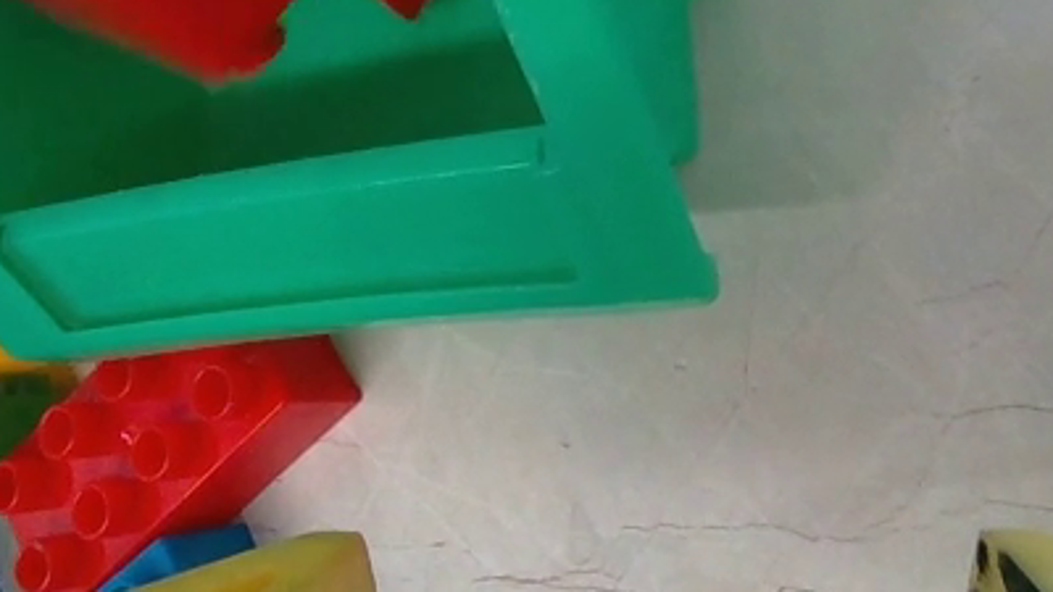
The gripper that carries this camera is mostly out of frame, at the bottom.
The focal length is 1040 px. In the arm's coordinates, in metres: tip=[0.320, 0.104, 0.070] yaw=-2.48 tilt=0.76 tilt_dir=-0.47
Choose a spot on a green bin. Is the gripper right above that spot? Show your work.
Green bin: pixel (575, 64)
Going straight down, the gripper lands at: (827, 525)
Offset right in the image ≈ -0.010 m
Offset up in the image ≈ 0.051 m
Image right, in the arm's axes = (cos(yaw), sin(yaw)) = (cos(-2.48), sin(-2.48)) = (-0.789, -0.614)
Image up, in the arm's axes = (-sin(yaw), cos(yaw)) = (0.614, -0.789)
Move = offset right · image right + offset up · image up = -0.010 · (-0.789, -0.614) + 0.051 · (0.614, -0.789) = (0.039, -0.034) m
Target = tip + move = (0.320, 0.104) + (0.039, -0.034) = (0.359, 0.070) m
Distance to move = √(0.039² + (-0.034)²) = 0.052 m
Lined up (within 0.02 m)? 0.052 ≥ 0.02, so no
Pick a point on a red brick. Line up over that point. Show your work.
Red brick: pixel (169, 453)
Going straight down, the gripper lands at: (827, 525)
Offset right in the image ≈ -0.102 m
Offset up in the image ≈ 0.011 m
Image right, in the arm's axes = (cos(yaw), sin(yaw)) = (cos(-2.48), sin(-2.48)) = (-0.789, -0.614)
Image up, in the arm's axes = (-sin(yaw), cos(yaw)) = (0.614, -0.789)
Move = offset right · image right + offset up · image up = -0.102 · (-0.789, -0.614) + 0.011 · (0.614, -0.789) = (0.087, 0.054) m
Target = tip + move = (0.320, 0.104) + (0.087, 0.054) = (0.407, 0.158) m
Distance to move = √(0.087² + 0.054²) = 0.102 m
Lined up already (within 0.02 m)? 0.102 ≥ 0.02, so no
